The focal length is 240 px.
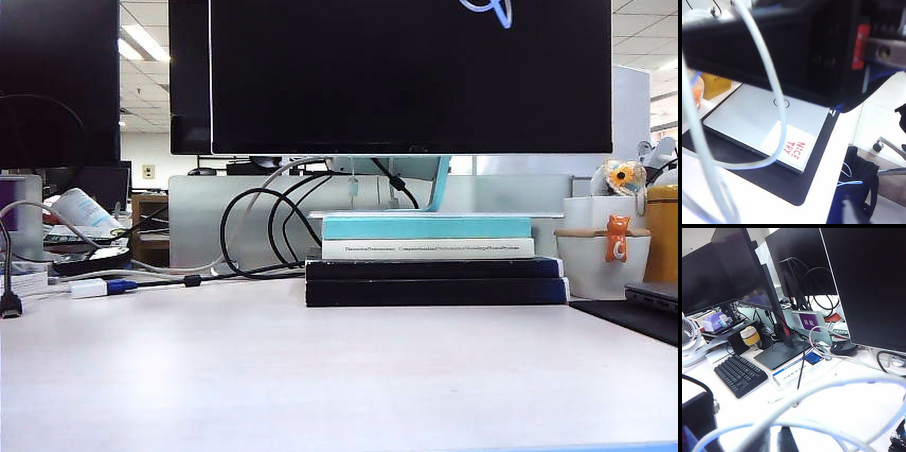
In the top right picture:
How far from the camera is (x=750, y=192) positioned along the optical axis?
416 millimetres

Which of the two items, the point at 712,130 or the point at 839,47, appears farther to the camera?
the point at 712,130

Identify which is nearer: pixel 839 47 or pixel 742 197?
pixel 839 47

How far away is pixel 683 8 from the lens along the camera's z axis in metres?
0.670

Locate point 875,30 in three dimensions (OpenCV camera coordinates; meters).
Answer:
(0.035, -0.035, 0.105)

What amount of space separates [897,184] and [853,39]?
151.3 centimetres

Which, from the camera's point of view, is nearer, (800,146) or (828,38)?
(828,38)

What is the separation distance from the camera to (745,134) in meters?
0.489

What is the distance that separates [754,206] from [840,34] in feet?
1.188

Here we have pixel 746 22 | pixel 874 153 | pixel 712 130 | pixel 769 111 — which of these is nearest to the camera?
pixel 746 22

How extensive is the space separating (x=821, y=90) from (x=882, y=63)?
3.0 centimetres

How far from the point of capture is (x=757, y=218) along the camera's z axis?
0.387 meters

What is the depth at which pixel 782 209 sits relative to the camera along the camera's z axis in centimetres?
40.7

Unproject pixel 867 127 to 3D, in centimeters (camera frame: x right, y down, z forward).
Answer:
(51.5, 11.4, 172.8)

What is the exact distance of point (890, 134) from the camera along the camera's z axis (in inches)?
68.22

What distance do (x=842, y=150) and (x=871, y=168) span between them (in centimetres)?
58.0

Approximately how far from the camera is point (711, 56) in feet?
0.328

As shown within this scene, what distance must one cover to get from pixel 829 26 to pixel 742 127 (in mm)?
419

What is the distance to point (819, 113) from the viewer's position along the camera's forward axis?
0.596m

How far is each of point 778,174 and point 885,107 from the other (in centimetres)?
171.0

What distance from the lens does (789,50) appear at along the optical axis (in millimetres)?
113

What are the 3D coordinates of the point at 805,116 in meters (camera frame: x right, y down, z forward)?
(0.027, 0.011, 0.574)

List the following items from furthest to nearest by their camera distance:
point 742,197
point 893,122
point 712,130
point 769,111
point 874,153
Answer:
point 893,122 > point 874,153 > point 769,111 > point 712,130 > point 742,197
